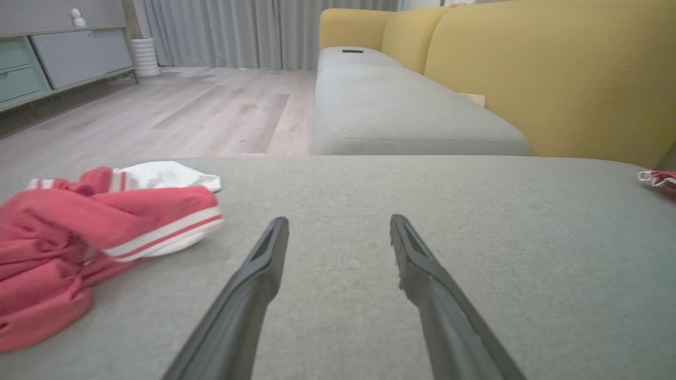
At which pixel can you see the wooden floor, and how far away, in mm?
[185,110], 1819 mm

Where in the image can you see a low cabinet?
(64, 64)

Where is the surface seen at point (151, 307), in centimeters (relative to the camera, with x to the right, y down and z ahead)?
(-14.1, 8.1, 19.1)

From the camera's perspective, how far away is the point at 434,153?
0.644 meters

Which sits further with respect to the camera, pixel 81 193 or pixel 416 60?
pixel 416 60

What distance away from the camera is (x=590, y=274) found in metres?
0.226

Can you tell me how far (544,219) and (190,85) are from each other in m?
2.969

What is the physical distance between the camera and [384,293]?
0.206m

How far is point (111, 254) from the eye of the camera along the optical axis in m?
0.198

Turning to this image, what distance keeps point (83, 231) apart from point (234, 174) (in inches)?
7.46

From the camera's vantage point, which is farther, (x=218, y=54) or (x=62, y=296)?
(x=218, y=54)

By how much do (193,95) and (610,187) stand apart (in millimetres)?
2560

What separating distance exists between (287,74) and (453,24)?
2368 mm

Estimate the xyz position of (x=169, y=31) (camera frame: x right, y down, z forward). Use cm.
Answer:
(-211.5, -213.7, 312.6)

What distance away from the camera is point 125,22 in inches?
97.66

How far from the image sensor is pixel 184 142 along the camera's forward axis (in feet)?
4.471

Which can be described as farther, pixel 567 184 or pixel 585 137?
pixel 585 137

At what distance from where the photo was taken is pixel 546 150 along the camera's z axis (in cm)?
67.4

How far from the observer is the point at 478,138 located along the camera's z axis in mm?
639
